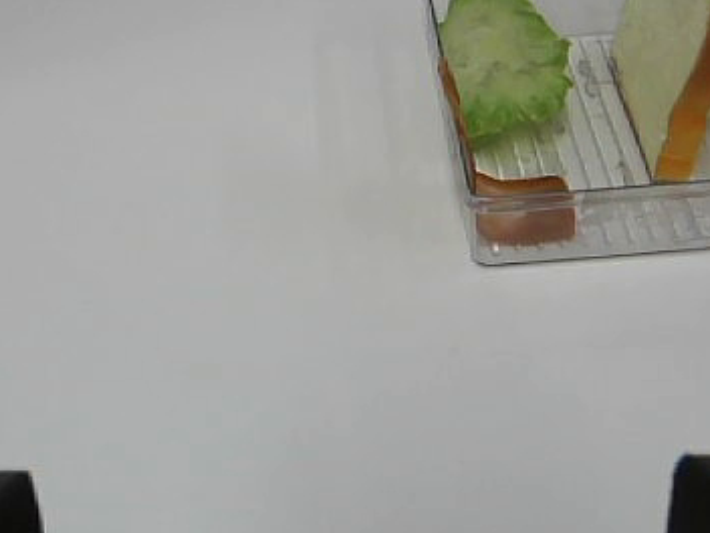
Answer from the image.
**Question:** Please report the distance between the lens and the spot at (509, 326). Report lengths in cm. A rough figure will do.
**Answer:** 45 cm.

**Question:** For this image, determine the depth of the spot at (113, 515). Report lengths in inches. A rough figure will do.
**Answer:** 16 in.

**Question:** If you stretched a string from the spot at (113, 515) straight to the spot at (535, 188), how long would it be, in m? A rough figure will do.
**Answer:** 0.26 m.

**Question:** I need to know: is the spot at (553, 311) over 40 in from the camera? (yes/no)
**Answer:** No.

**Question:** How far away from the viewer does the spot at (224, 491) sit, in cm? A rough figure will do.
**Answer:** 40 cm.

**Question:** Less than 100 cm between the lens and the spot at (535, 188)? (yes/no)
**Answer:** Yes.

